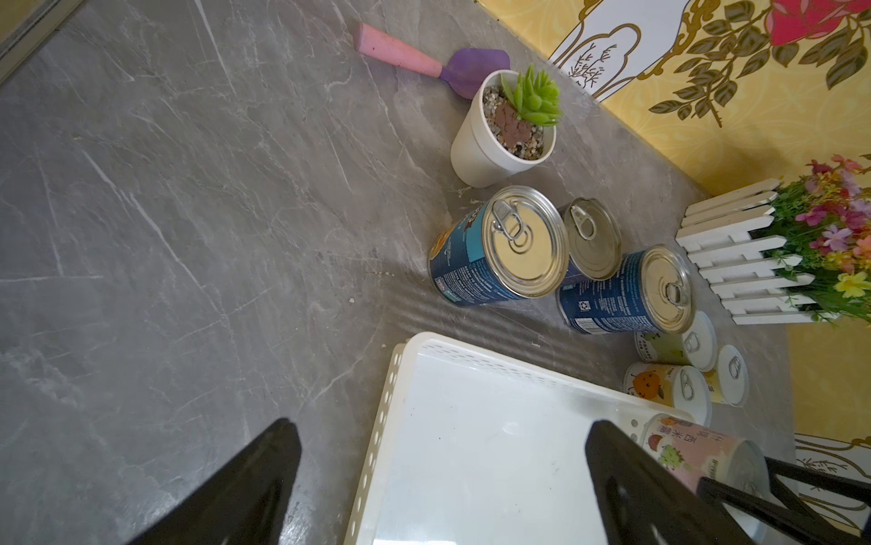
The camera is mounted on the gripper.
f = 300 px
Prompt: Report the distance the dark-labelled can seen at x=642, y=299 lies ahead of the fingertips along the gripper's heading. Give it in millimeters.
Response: 180 millimeters.

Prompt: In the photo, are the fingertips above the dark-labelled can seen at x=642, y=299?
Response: No.

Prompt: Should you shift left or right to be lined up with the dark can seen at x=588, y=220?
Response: Pretty sure it's right.

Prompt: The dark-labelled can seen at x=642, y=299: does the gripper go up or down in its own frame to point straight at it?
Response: It's down.

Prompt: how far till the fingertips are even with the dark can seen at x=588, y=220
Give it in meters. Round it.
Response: 0.20 meters.

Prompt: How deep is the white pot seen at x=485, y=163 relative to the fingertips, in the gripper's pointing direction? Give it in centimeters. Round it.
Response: Approximately 25 centimeters.

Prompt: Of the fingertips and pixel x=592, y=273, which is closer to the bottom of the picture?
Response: The fingertips are closer to the bottom edge than pixel x=592, y=273.

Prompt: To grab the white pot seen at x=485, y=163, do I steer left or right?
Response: Right, judging by the image.

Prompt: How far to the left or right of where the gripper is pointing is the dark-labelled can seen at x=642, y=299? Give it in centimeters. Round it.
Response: From here, 19 centimeters to the right.

